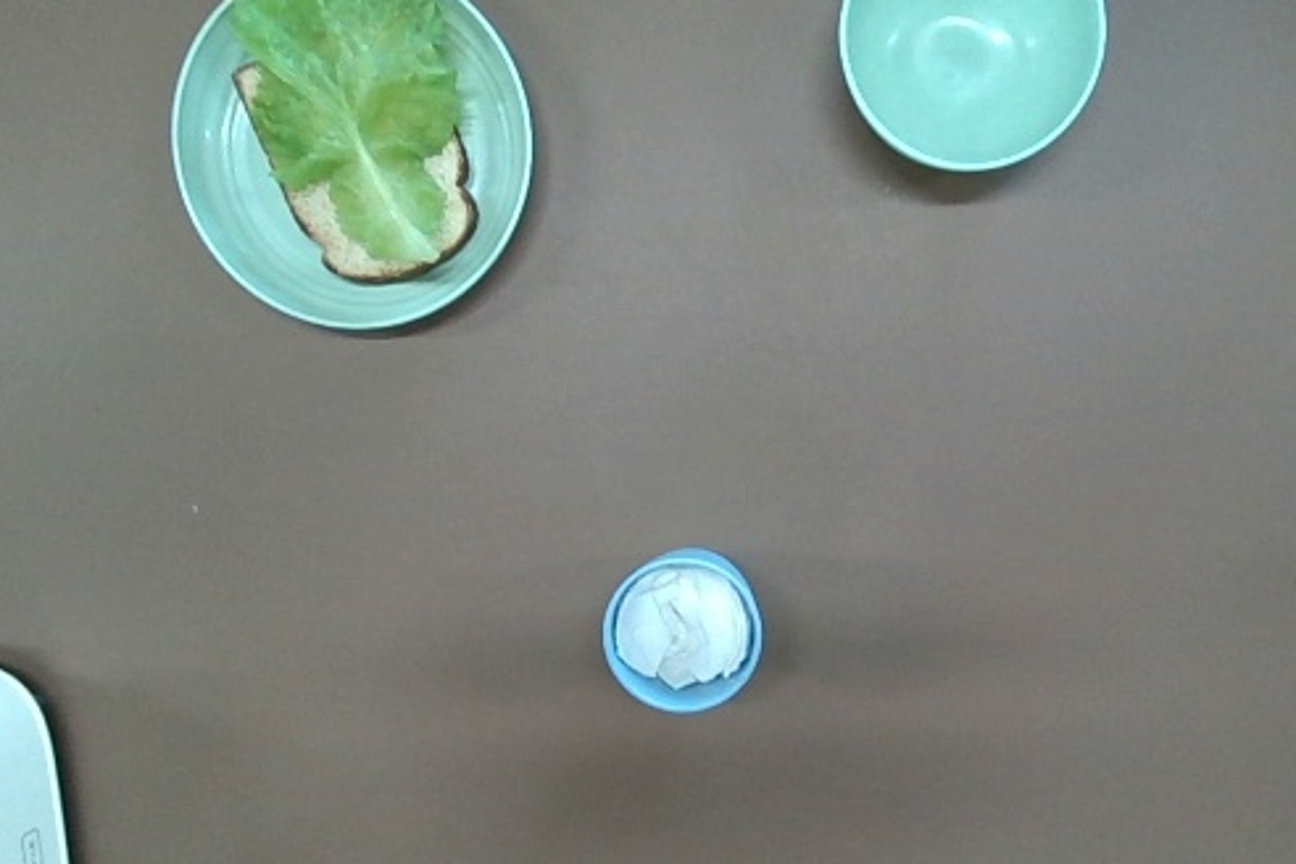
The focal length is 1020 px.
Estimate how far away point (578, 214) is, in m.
0.581
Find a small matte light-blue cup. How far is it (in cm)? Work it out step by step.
Location: (651, 691)
Edges: (613, 668), (754, 598)
Size in pixels = √((754 − 613)² + (668 − 598)²) = 157 px
Real size ≈ 8.2 cm
Depth = focal length × real size ÷ size in pixels = 1020 × 8.2 ÷ 157 = 53.3 cm
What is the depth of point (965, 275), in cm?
58.0
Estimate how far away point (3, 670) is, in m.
0.628
